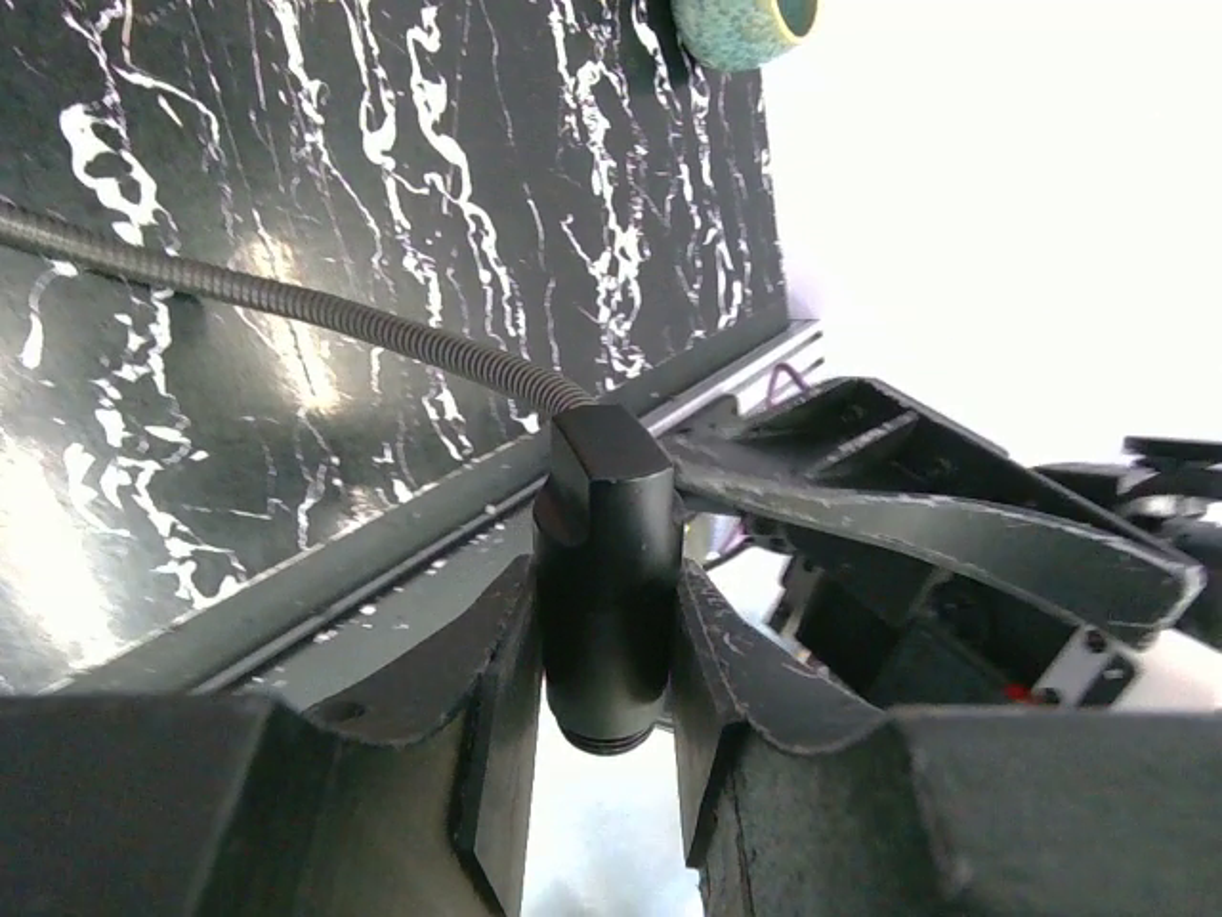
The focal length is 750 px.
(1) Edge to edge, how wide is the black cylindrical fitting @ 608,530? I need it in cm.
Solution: 2.3 cm
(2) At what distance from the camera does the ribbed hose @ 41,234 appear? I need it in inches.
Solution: 10.4 in
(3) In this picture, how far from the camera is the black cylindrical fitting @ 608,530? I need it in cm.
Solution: 11.4 cm
